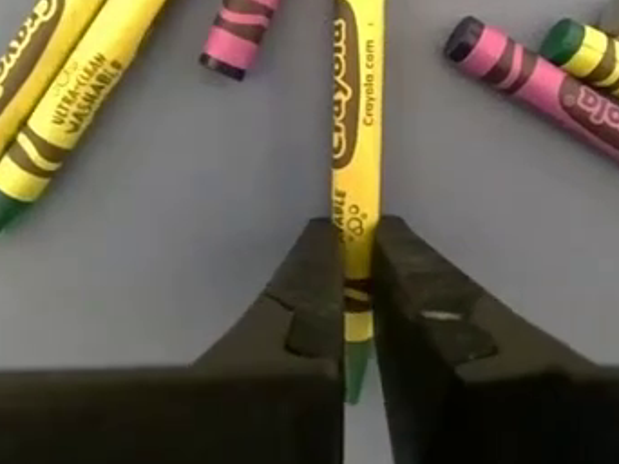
In the wrist camera image, the vertical offset of the yellow crayon near [609, 64] from the gripper's pointing line is 3.3 centimetres up.
In the wrist camera image, the vertical offset of the purple crayon near [493, 58] from the gripper's pointing line is 3.4 centimetres up.
The left-right offset of the purple crayon near [493, 58] with respect to the end effector is 2.1 centimetres right.
The left/right gap between the gripper fingers and the yellow crayon near [609, 64] measures 4.1 centimetres right.
